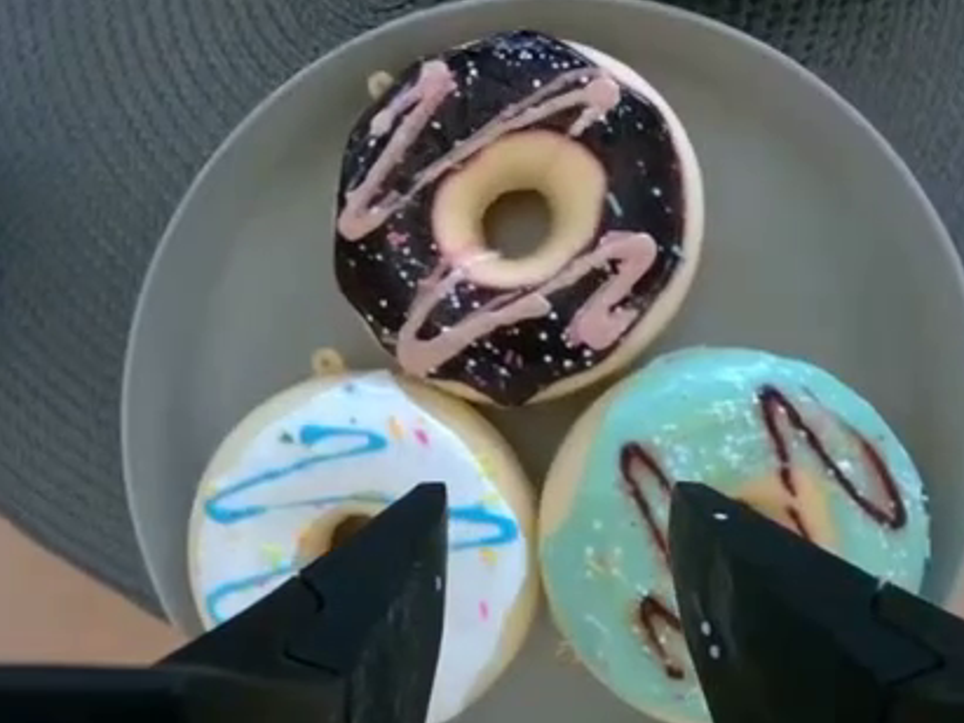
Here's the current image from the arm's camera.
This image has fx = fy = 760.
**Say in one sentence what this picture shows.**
Three decorated ring doughnuts, or imitations of them, sit on a round plate on a dark woven mat, with two black gripper jaws reaching in from the bottom.

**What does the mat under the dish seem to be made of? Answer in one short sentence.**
It seems to be made of woven cord or fibre.

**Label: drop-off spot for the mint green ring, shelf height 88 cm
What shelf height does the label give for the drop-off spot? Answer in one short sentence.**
The label gives a shelf height of 88 cm.

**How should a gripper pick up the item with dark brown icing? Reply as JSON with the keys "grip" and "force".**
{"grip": "close the jaws around opposite outer edges, or across one side of the ring through the hole", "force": "gentle, to avoid squashing it or smearing the topping"}

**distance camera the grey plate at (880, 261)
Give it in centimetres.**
17.2

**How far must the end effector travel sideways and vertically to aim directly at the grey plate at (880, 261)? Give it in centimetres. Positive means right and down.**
(8.4, -2.3)

